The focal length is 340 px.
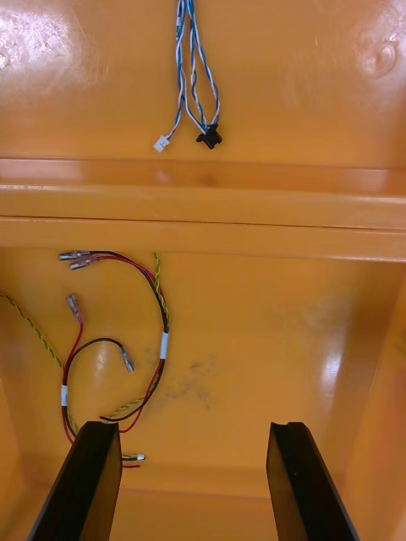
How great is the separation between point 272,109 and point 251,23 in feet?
0.14

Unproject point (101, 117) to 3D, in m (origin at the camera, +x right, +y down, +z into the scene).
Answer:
(-0.054, -0.088, 0.191)

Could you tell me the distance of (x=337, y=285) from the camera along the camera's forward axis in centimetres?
22.6

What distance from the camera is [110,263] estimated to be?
8.89 inches

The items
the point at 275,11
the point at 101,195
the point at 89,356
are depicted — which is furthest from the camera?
the point at 89,356

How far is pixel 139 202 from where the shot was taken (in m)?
0.15

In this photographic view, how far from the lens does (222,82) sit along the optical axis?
0.592ft

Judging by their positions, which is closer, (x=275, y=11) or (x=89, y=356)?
(x=275, y=11)

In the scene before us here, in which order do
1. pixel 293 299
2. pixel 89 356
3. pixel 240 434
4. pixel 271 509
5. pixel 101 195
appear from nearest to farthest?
pixel 101 195, pixel 293 299, pixel 89 356, pixel 240 434, pixel 271 509

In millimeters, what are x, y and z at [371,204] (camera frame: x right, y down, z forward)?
(75, -28, 141)

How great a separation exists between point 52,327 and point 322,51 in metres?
0.25

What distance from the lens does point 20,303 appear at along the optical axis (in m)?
0.24

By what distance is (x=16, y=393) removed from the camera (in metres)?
0.28

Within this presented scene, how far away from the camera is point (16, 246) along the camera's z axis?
0.16 meters

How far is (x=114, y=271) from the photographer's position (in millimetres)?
228

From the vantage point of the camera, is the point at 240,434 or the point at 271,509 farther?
the point at 271,509

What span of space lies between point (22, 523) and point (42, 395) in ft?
0.41

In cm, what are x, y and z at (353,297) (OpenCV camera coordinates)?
(10.9, 1.9, 22.9)

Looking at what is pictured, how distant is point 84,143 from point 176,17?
83 mm

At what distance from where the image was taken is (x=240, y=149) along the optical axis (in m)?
0.19

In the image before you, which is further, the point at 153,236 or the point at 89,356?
the point at 89,356

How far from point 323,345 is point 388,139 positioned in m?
0.14

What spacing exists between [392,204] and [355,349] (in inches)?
5.52
